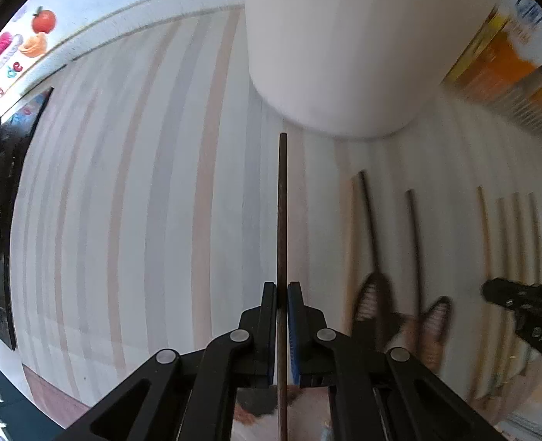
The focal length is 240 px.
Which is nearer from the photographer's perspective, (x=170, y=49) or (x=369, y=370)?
(x=369, y=370)

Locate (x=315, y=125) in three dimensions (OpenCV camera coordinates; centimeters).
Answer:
(3.3, -7.1, 16.5)

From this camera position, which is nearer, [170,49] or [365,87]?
[365,87]

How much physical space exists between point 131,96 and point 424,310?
334 mm

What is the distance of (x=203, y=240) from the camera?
162mm

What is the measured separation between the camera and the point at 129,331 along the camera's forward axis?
0.151 metres

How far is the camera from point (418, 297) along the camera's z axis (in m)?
0.151

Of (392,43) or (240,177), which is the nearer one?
(392,43)

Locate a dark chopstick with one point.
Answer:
(282,211)

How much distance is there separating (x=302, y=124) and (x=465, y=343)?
0.245 meters

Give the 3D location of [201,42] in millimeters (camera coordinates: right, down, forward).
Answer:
(-78, -196, 198)

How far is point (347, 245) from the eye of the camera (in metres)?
0.159

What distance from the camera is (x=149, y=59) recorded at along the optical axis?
19.7 centimetres

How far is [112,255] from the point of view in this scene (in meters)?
0.162

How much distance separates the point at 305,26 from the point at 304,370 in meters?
0.141

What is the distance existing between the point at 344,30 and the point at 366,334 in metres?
0.186

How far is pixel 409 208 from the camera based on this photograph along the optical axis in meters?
0.164

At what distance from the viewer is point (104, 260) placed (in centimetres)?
16.1

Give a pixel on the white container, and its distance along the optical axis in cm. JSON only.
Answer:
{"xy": [339, 60], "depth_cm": 9.8}
